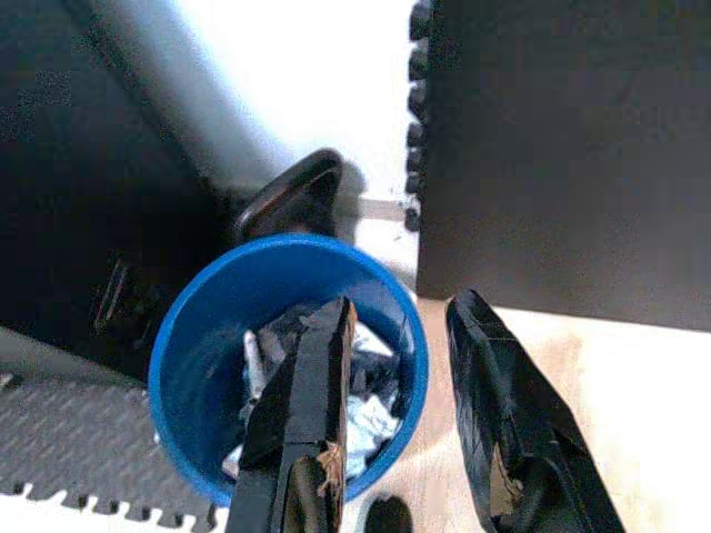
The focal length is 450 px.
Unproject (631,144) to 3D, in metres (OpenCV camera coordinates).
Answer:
(0.246, -0.104, 0.398)

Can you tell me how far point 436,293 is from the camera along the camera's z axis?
2.623 feet

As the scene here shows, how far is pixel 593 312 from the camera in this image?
2.428ft

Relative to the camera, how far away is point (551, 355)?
2.502 ft

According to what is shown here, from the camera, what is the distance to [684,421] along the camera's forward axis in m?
0.70

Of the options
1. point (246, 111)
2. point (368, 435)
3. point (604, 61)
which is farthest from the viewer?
point (246, 111)

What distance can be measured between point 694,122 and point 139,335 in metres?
0.66

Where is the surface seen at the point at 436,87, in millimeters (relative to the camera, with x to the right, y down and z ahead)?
(70, -151, 390)

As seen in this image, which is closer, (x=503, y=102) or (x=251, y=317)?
(x=503, y=102)

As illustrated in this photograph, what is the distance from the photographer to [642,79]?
339mm

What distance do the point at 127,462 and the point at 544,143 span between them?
78.3 centimetres

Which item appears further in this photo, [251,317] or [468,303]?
[251,317]

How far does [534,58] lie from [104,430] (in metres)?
0.83

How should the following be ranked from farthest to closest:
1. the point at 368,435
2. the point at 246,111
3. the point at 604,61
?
the point at 246,111, the point at 368,435, the point at 604,61

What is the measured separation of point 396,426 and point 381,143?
1.409ft

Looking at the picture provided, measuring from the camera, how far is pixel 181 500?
0.72 metres

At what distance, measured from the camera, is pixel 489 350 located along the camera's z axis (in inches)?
3.07

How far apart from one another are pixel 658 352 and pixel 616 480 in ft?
0.72

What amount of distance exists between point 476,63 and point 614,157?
16.7 cm

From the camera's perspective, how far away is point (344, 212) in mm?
898

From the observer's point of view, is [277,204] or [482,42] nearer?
[482,42]

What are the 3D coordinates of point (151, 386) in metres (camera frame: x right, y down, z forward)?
(-0.223, 0.138, 0.491)

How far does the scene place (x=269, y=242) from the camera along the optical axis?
23.07 inches
